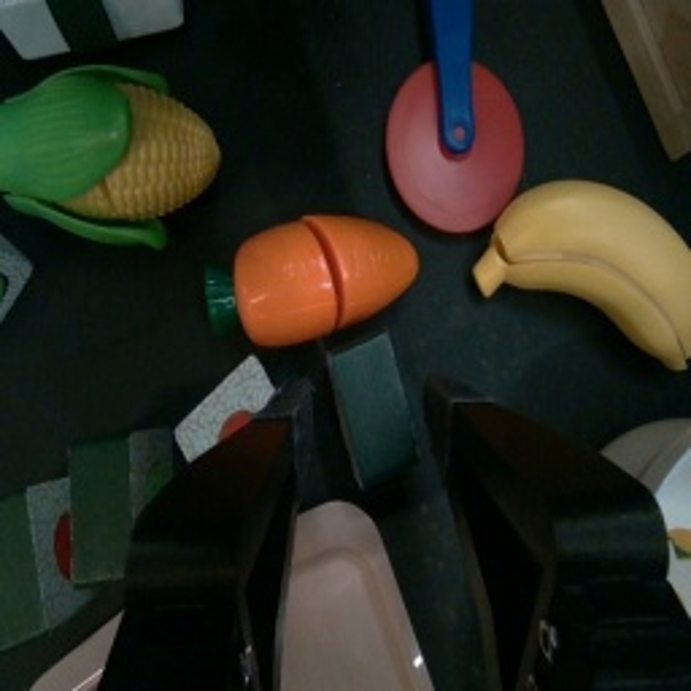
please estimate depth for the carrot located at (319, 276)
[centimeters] Around 15.3 cm.
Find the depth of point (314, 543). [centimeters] 16.5 cm, roughly.
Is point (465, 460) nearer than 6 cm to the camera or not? No.
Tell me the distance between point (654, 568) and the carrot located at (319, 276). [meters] About 0.113 m.
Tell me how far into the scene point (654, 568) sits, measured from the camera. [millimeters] It's about 71 mm away.
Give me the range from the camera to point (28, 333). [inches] I'd estimate 7.0 in.
